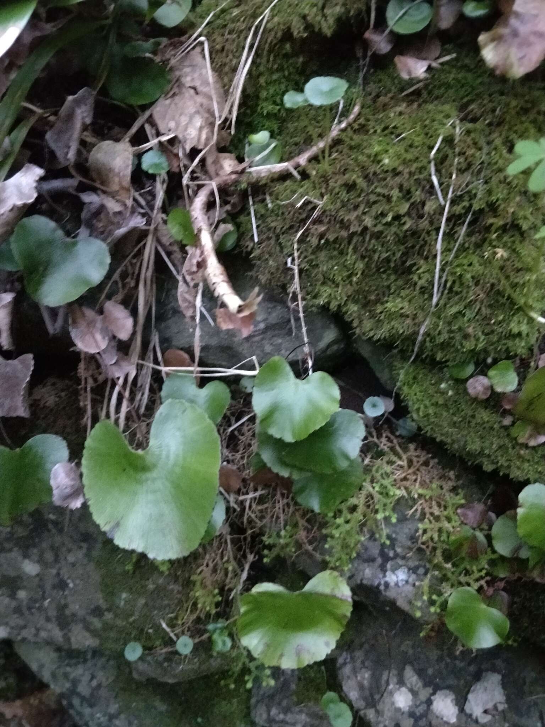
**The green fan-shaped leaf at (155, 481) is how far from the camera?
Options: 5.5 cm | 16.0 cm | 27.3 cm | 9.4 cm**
27.3 cm

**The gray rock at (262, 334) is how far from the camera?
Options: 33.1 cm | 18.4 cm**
33.1 cm

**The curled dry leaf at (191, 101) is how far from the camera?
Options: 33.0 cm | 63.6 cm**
33.0 cm

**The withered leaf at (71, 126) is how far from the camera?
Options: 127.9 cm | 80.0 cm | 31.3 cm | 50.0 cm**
31.3 cm

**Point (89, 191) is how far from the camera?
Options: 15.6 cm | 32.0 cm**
32.0 cm

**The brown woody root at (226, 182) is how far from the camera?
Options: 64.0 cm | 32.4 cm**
32.4 cm

